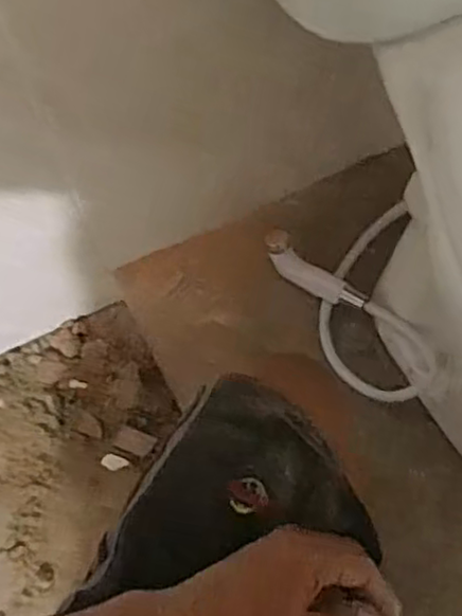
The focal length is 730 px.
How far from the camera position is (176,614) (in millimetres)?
416

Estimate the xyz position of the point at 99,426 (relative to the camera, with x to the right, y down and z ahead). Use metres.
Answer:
(-0.161, 0.148, 0.923)

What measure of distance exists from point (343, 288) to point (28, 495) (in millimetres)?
449

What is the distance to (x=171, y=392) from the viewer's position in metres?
0.907

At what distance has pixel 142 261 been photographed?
92.0 centimetres

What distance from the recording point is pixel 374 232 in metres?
0.921

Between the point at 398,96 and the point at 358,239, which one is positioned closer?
the point at 398,96

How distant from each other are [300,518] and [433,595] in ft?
0.865

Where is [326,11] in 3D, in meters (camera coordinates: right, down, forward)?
(0.075, -0.227, 0.564)

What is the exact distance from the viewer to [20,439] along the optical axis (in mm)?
923

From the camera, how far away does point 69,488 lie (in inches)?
35.08

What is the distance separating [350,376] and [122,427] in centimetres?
29.2

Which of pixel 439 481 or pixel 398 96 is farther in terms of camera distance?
pixel 439 481

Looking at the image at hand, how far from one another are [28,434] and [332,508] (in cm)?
47.3

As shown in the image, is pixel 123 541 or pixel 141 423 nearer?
pixel 123 541

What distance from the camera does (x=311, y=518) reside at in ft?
1.917

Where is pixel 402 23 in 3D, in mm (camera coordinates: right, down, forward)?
(133, -219, 563)

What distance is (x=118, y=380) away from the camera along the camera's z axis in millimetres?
939

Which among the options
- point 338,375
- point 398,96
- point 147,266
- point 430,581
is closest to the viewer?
point 398,96

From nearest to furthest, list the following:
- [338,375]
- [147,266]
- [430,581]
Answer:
[430,581] < [338,375] < [147,266]

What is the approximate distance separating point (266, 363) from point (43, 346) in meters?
0.297

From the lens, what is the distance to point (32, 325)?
971 millimetres

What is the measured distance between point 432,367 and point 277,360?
0.631 ft
